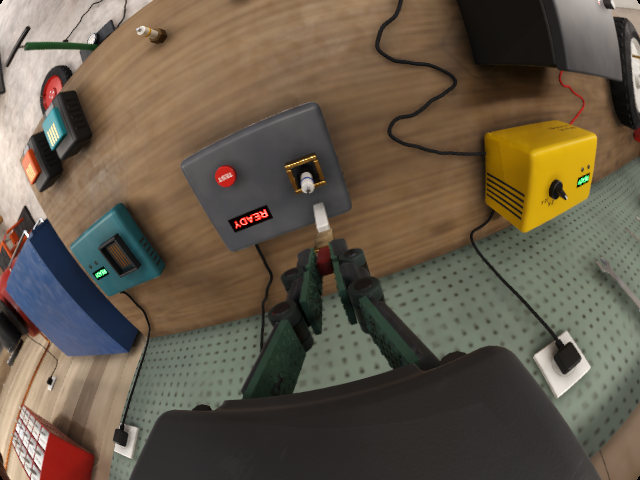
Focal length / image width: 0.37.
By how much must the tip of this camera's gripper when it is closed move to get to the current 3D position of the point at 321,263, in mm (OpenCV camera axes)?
(-3, -4, -4)

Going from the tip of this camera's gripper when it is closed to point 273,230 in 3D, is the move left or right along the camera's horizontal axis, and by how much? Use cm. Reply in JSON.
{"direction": "left", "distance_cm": 7.0}

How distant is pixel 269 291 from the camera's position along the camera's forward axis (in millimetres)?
481

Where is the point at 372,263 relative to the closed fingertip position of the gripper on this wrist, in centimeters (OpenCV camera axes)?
(10.0, 2.6, 29.7)

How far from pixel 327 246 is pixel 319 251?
0.012 metres

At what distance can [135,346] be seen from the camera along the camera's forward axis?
0.575 meters

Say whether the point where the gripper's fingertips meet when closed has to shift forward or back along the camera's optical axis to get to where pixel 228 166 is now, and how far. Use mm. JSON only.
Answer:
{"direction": "forward", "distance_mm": 103}

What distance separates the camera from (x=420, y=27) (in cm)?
23.4

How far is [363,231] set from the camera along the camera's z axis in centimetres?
42.3

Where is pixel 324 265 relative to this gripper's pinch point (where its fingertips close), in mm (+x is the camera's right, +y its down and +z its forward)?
(-1, -3, -4)

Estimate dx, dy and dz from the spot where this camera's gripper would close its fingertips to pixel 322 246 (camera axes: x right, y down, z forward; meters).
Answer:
(-0.002, -0.015, 0.035)

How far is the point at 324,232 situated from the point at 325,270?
0.098 m

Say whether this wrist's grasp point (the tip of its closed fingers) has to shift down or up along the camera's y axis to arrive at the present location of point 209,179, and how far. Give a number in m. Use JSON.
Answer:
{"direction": "up", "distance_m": 0.100}

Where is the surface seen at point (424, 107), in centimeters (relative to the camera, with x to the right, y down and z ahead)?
(15.9, -20.2, 30.3)

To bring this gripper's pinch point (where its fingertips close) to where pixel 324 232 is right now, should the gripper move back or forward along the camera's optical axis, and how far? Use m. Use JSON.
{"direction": "forward", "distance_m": 0.090}

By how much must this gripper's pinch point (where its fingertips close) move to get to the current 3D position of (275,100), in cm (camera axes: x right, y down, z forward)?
(-6.6, -21.4, 12.1)

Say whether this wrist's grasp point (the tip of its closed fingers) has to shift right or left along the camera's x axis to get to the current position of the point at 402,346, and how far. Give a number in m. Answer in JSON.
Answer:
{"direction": "right", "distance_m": 0.021}

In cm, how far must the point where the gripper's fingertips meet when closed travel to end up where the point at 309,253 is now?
1.7

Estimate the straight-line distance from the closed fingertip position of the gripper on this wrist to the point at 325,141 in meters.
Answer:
0.176
